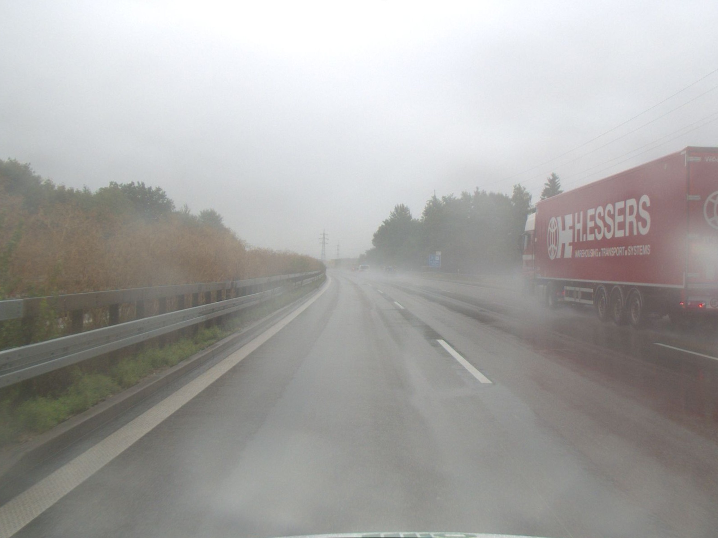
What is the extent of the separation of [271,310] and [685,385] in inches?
524

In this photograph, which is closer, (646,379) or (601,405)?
(601,405)

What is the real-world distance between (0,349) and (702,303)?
12.8 meters

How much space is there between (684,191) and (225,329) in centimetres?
1069

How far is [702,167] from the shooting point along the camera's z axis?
14539mm

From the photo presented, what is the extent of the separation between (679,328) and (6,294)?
12522mm

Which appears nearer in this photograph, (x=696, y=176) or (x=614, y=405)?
(x=614, y=405)

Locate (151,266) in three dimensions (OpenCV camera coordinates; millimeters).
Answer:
(-3840, -37, 13521)

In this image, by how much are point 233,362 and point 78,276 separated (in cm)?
273

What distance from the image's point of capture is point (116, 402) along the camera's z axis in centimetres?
740

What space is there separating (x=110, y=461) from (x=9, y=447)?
0.84 metres

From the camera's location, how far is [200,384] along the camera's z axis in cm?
946

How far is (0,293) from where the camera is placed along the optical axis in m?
7.16

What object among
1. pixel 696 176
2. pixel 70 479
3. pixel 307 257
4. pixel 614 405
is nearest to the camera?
pixel 70 479

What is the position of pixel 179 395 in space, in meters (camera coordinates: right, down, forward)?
(-2.16, 1.46, 8.81)

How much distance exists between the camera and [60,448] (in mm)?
5912

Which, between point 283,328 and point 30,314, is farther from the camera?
point 283,328

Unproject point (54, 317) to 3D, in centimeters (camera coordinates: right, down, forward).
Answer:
(-315, 47, 759)

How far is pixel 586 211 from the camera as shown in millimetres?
22585

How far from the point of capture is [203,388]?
9.30 m

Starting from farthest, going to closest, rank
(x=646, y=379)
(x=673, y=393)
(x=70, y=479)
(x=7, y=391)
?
(x=646, y=379)
(x=673, y=393)
(x=7, y=391)
(x=70, y=479)

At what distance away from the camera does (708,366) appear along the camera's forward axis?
1303cm

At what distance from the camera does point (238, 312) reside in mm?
20626
